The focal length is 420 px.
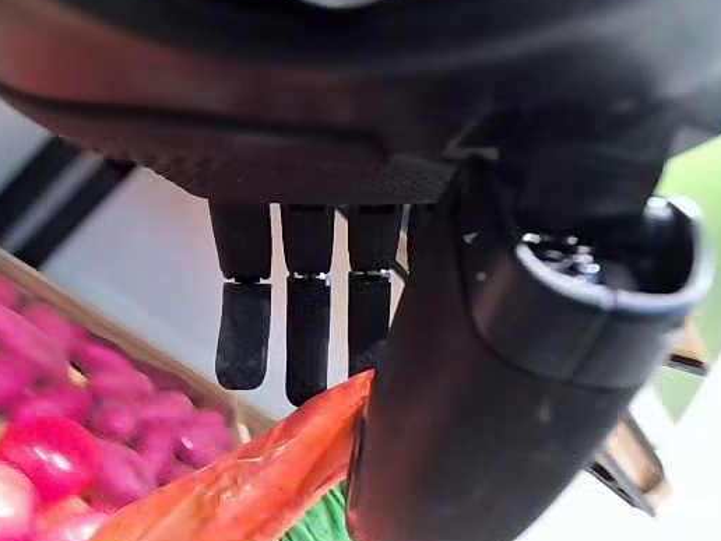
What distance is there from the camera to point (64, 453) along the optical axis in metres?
0.30

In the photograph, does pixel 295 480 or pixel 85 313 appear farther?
pixel 85 313

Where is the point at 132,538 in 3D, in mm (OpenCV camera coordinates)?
(-58, 68, 100)

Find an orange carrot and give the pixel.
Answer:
(217, 512)

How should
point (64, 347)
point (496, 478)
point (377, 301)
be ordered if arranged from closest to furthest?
point (496, 478) → point (377, 301) → point (64, 347)

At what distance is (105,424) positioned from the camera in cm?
37.6

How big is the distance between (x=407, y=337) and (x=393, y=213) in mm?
87

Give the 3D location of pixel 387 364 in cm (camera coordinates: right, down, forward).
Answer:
(0.5, 1.6, 7.2)

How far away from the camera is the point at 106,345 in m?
0.51

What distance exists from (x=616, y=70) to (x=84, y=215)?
27.76 inches

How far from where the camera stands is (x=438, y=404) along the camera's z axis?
2.55 inches

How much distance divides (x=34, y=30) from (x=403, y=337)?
0.192ft

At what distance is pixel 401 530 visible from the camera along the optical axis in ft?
0.28

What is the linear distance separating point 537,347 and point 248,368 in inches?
4.90

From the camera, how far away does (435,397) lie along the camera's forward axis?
2.55 inches

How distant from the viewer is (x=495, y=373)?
59 millimetres

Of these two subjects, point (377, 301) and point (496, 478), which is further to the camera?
point (377, 301)

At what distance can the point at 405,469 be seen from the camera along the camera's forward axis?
0.245ft
